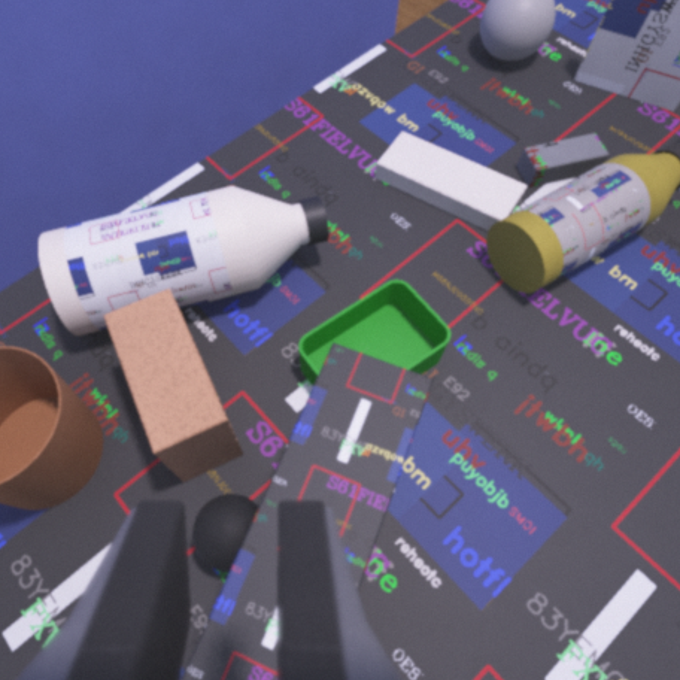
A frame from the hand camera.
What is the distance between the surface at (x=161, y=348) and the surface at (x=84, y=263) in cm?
~7.7 centimeters
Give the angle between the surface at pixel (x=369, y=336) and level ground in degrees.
~0°
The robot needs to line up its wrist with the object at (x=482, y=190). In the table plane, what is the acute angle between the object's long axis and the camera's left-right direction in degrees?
~32°
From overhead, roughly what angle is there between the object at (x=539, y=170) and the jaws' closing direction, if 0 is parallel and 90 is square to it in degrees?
~13°
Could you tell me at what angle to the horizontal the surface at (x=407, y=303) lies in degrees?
~89°
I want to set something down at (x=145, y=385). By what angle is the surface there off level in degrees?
~0°
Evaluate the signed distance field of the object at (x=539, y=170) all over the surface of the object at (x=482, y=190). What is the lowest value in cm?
~1.4 centimeters
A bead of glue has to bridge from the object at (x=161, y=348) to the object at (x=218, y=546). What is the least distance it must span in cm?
~2.2 centimeters
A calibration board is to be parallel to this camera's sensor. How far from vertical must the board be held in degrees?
~63°
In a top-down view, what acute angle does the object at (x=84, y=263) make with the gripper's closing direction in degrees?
~15°
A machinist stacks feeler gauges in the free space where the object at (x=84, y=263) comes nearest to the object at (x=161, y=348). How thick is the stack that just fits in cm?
~1.2 centimeters
